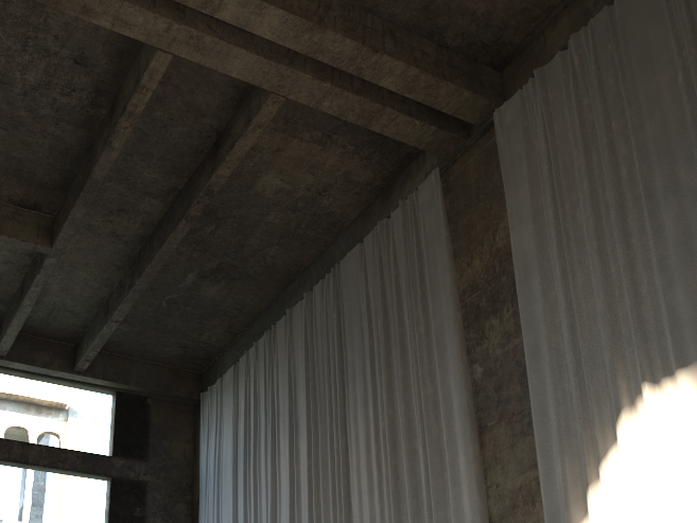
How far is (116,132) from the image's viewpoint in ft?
38.8

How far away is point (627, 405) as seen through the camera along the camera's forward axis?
8.51 metres

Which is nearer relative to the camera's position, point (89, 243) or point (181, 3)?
point (181, 3)

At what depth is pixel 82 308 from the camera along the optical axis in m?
16.2

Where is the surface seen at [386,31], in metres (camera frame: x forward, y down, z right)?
(11.27, -2.56, 0.42)

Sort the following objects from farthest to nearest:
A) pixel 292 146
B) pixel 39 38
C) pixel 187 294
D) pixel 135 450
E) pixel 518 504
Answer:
1. pixel 135 450
2. pixel 187 294
3. pixel 292 146
4. pixel 39 38
5. pixel 518 504

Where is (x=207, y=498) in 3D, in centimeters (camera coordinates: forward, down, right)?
(1629, 422, -254)

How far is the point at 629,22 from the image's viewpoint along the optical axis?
10.0 meters

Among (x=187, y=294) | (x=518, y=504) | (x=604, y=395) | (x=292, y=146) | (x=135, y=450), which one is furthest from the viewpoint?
(x=135, y=450)

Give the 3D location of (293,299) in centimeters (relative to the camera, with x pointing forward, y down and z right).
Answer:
(1566, 64, -92)

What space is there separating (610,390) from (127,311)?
9.02m

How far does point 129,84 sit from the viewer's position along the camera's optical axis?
11.6 meters

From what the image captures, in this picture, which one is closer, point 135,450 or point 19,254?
point 19,254

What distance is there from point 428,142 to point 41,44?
477 centimetres

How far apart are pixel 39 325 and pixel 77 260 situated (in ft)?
7.65

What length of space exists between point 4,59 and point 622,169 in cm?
718

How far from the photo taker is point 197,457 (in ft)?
57.8

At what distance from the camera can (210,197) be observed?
13.0 meters

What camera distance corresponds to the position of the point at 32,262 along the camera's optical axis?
14.9m

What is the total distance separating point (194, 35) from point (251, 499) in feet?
24.5

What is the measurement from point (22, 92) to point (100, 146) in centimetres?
110

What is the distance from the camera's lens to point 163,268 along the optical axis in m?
15.3

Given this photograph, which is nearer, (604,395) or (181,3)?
(604,395)
